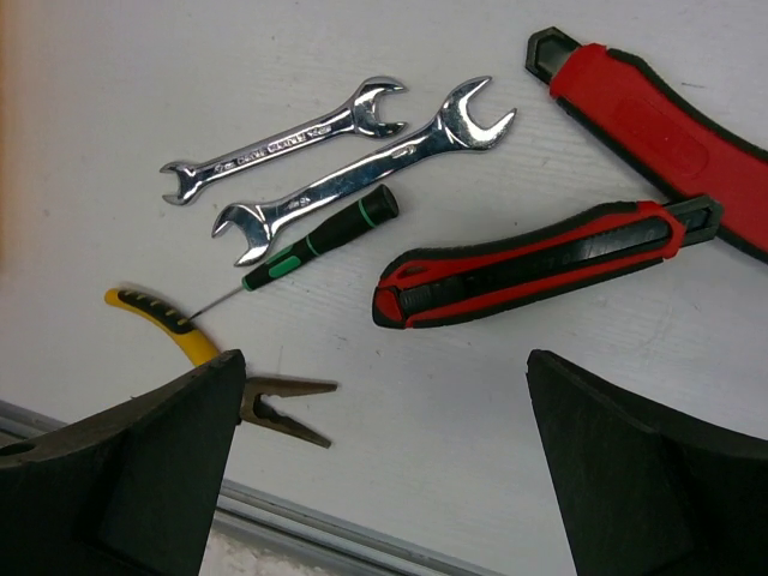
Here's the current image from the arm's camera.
whats the distance to the black-handled screwdriver at (372, 210) from the gripper fingers
(Unit: metres) Answer: 0.105 metres
